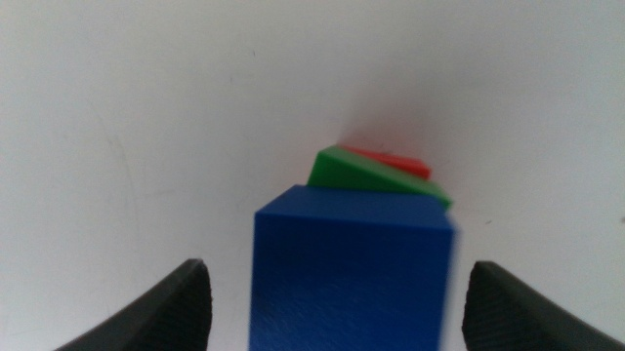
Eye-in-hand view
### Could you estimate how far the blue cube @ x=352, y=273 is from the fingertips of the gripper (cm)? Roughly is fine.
2

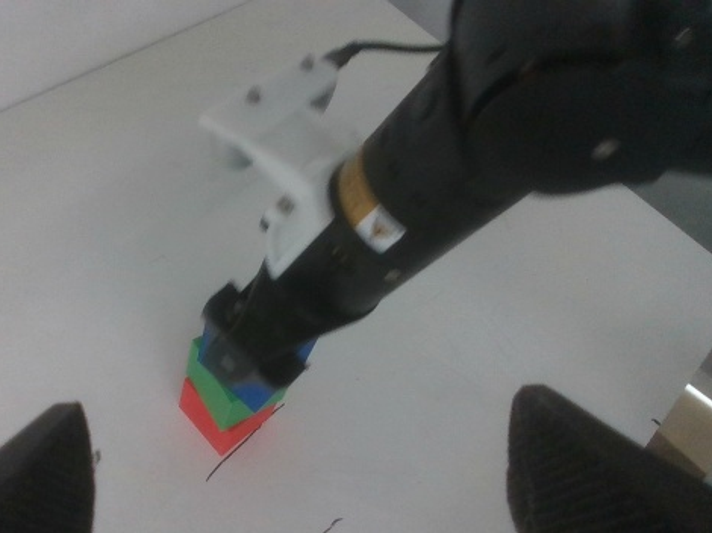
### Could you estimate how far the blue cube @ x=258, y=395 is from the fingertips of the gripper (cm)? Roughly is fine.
31

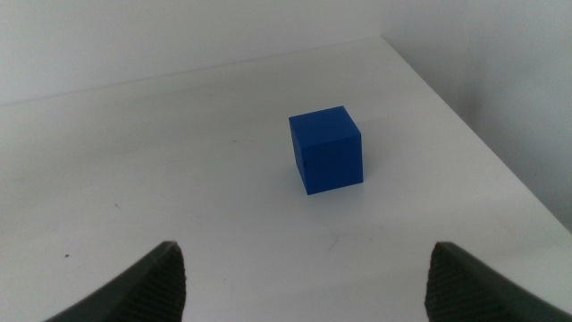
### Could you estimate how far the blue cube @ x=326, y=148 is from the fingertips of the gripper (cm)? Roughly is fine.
21

